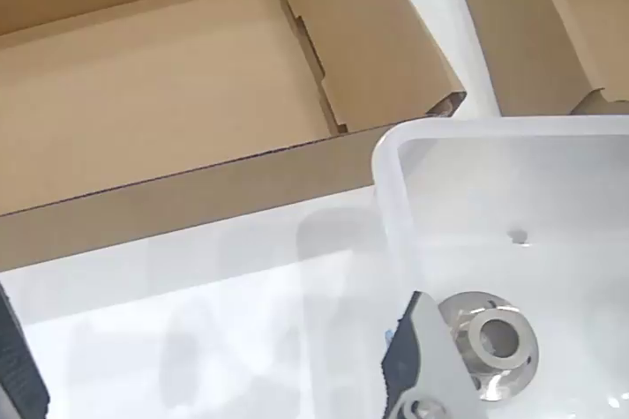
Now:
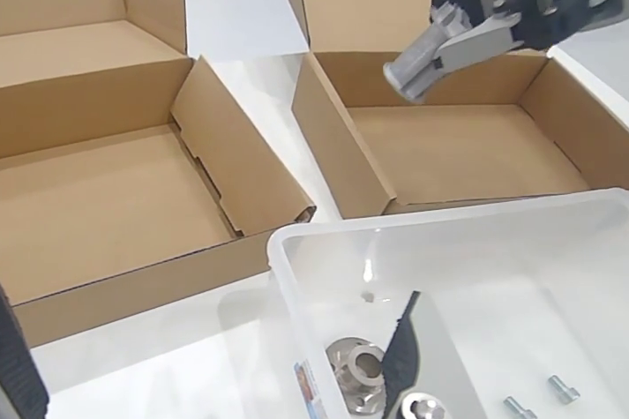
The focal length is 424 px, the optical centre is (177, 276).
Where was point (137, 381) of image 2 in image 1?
[182, 310]
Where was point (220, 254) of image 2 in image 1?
[307, 156]
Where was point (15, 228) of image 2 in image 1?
[65, 109]
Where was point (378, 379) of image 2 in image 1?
[509, 358]
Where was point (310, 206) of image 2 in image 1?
[457, 92]
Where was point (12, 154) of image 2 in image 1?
[71, 16]
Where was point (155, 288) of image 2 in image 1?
[215, 198]
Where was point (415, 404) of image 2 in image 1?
on the gripper
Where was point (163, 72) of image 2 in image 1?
out of view
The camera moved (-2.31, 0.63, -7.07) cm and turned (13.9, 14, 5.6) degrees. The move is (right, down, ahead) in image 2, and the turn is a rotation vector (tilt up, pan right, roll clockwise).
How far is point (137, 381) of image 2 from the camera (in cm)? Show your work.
In image 1: (182, 310)
Lens distortion: small
Corrected for the turn = (182, 310) rotated by (-13.9, -14, -5.6) degrees = (83, 425)
Shift in x = 83 − 137 = -54 px
Pixels from centre = 83 − 177 = -94 px
Depth = (focal length × move right − pixels from centre × move ahead) ÷ shift = (424 × (-2.31) − (-94) × (-7.07)) ÷ (-54) = (-979.44 − 664.58) ÷ (-54) = -1644.02 ÷ (-54) = 30.4 cm
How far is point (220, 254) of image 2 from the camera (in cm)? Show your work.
In image 1: (307, 156)
Lens distortion: small
Corrected for the turn = (307, 156) rotated by (-13.9, -14, -5.6) degrees = (190, 259)
Shift in x = 190 − 220 = -30 px
Pixels from centre = 190 − 177 = 13 px
Depth = (focal length × move right − pixels from centre × move ahead) ÷ shift = (424 × (-2.31) − 13 × (-7.07)) ÷ (-30) = (-979.44 − (-91.91)) ÷ (-30) = -887.53 ÷ (-30) = 29.6 cm
